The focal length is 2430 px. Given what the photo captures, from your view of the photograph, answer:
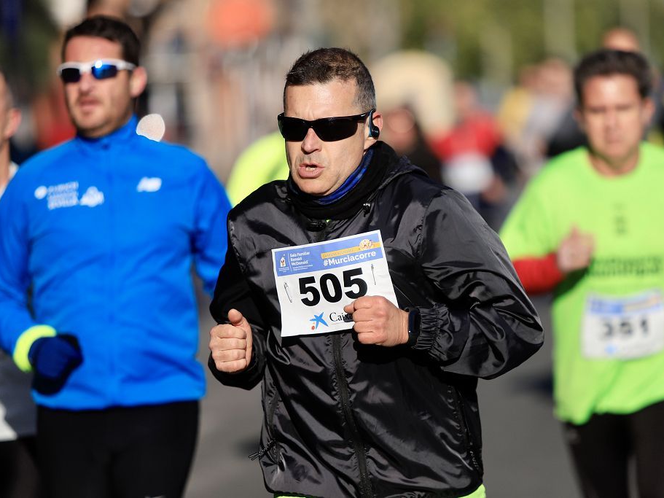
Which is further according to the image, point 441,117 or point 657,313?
point 441,117

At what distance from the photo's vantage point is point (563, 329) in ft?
31.9

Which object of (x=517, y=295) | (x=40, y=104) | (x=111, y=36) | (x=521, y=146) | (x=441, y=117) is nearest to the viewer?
(x=517, y=295)

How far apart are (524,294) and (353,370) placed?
487 millimetres

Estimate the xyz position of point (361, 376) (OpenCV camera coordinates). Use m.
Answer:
(0.08, 0.33, 6.32)

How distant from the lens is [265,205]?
664 cm

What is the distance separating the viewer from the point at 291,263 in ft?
21.3

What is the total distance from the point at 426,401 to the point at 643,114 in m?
3.67

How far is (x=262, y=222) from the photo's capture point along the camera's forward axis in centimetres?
661

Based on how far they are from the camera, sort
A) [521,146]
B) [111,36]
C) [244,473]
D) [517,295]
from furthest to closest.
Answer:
1. [521,146]
2. [244,473]
3. [111,36]
4. [517,295]

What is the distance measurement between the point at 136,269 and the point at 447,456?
2315mm

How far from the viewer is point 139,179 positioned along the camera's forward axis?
8.57 meters

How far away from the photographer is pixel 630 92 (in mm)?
9664

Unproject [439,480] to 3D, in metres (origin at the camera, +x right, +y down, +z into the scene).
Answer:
(0.28, 0.60, 6.31)

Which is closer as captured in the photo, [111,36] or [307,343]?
[307,343]

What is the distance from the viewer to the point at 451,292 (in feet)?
20.5

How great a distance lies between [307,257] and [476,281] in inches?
19.6

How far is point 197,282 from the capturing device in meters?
28.3

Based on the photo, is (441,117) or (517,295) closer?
(517,295)

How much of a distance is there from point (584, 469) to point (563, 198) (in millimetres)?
1109

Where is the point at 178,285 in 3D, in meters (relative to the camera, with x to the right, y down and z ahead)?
(-0.54, 0.13, 8.59)

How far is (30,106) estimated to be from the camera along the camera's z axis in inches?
1446

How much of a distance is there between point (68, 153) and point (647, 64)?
2762 millimetres
